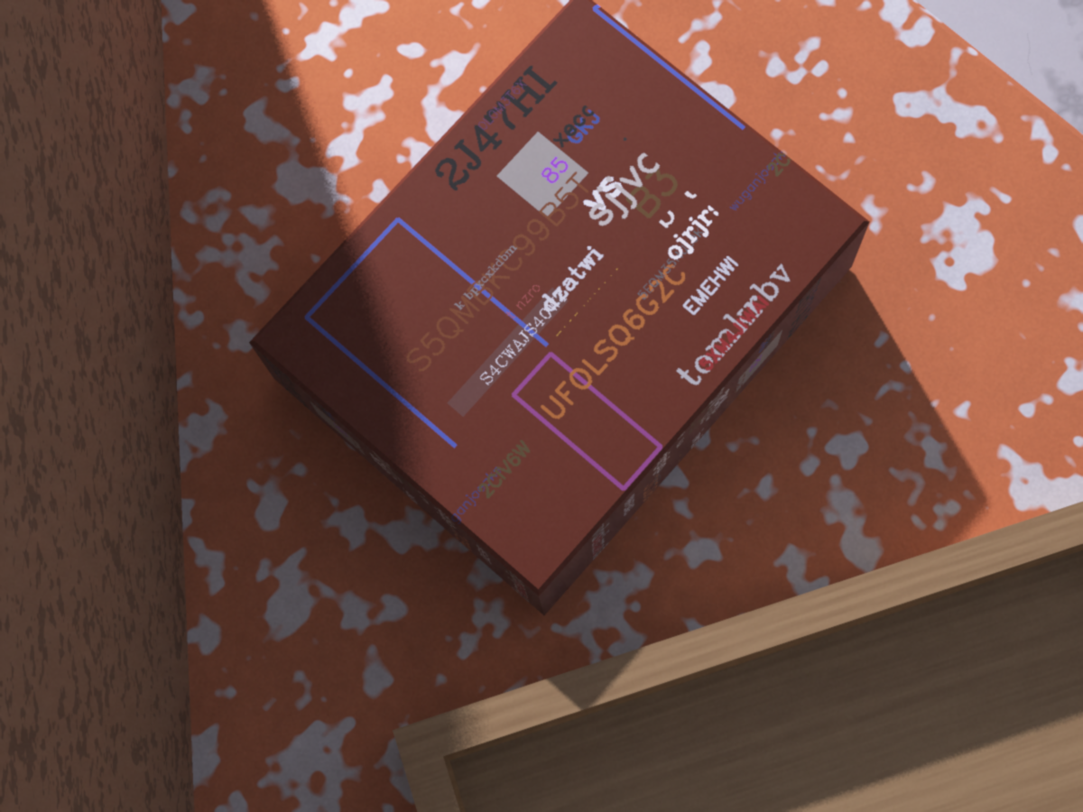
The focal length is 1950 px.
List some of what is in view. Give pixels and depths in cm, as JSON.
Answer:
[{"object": "box", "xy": [561, 299], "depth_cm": 34.2}]

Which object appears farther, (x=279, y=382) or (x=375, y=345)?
(x=279, y=382)

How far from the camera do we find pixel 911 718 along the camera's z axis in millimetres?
348

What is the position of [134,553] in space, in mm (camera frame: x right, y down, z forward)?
(-67, 24, 323)

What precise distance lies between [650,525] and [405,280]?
65mm

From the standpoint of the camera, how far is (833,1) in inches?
15.10

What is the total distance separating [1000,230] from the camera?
14.63 inches

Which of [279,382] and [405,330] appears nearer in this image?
[405,330]

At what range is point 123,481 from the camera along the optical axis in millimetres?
320

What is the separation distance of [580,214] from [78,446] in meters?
0.101

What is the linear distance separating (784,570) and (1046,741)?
0.181ft

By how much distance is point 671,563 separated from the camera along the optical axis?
359mm

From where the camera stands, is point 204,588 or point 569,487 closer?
point 569,487

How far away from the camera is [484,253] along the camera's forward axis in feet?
1.131

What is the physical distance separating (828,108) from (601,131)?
5.4cm

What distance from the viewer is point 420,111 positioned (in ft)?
1.251

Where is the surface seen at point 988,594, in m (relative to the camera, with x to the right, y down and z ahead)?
(0.081, 0.034, 0.353)

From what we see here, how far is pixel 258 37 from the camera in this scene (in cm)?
38.6
